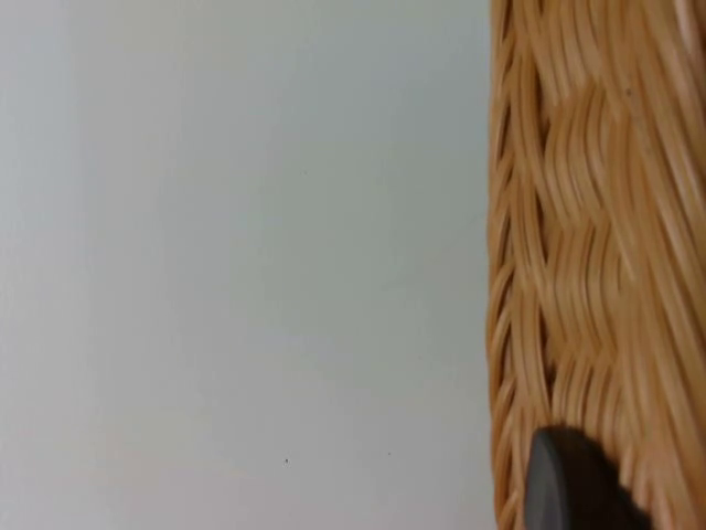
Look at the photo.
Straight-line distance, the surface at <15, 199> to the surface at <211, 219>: 62 mm.
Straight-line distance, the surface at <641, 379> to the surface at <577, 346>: 21 mm.
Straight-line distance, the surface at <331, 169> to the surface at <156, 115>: 65 mm.
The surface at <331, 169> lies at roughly 254 mm from the camera.
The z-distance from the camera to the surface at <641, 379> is 85 mm.
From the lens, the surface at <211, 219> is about 238 mm away.
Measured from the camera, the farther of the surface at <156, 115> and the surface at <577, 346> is the surface at <156, 115>.
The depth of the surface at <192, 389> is 225 mm.
